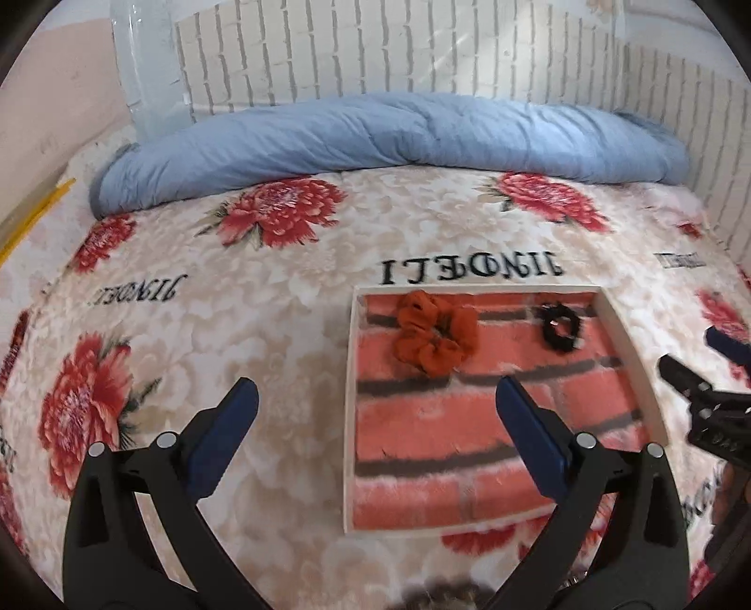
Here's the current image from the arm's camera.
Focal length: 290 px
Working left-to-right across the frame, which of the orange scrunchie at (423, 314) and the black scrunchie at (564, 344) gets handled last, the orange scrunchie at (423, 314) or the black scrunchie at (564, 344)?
the black scrunchie
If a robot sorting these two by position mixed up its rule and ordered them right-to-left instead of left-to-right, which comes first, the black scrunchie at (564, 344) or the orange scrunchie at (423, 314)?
the black scrunchie
